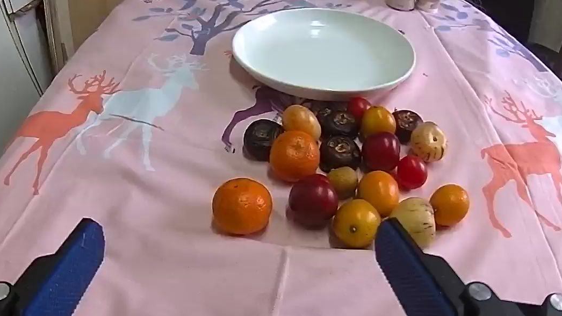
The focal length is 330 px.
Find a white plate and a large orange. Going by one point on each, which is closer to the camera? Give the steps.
White plate: at (310, 53), depth ≈ 46.8 cm
Large orange: at (242, 201), depth ≈ 24.2 cm
Depths: 24.2 < 46.8
Closer to the camera: large orange
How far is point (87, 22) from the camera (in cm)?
136.2
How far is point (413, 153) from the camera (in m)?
0.31
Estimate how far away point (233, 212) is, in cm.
24.0
